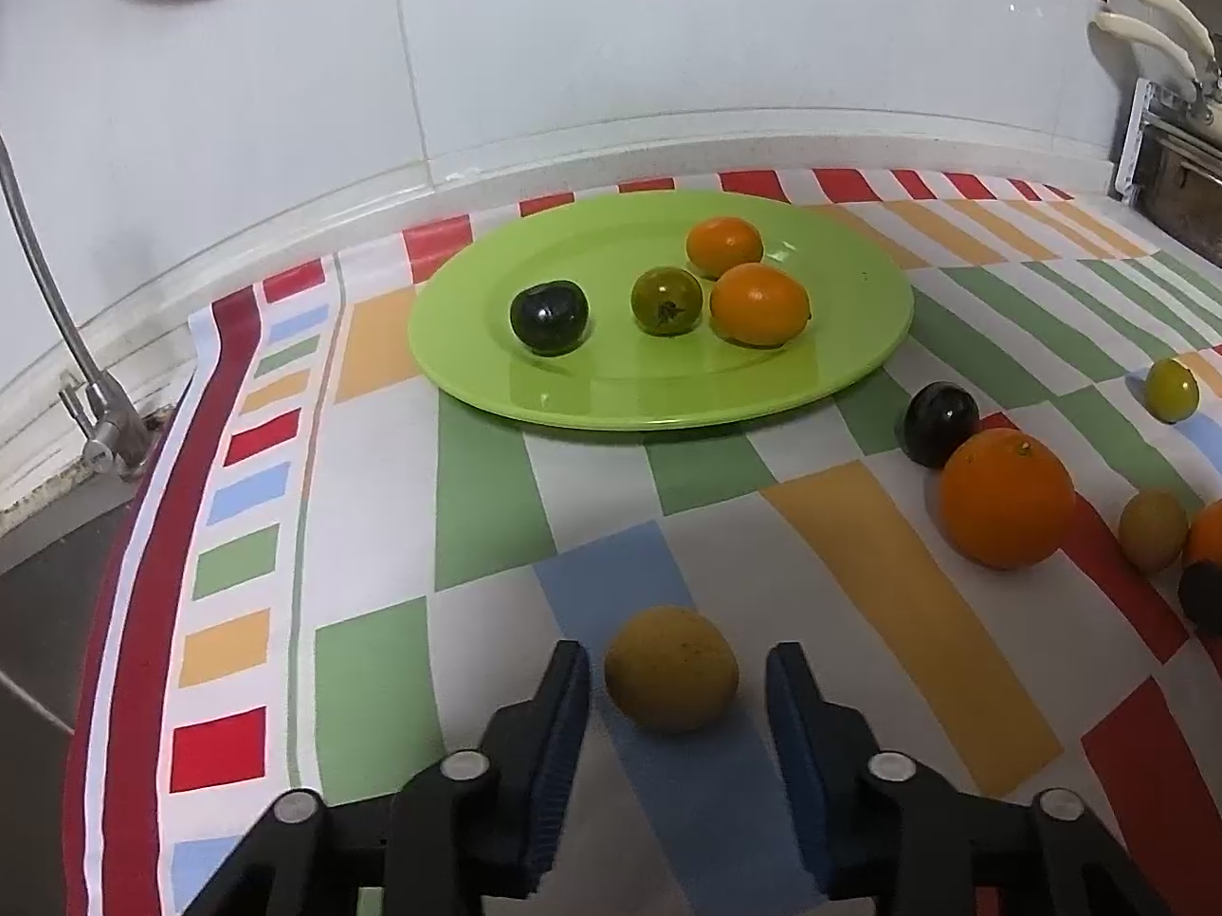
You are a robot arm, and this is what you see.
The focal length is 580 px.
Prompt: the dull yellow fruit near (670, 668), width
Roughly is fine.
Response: 27 millimetres

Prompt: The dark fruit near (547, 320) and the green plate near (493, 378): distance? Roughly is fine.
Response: 32 millimetres

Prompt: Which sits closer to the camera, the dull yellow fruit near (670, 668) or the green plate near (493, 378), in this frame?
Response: The dull yellow fruit

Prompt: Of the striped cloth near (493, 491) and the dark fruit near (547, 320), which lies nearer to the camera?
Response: The striped cloth

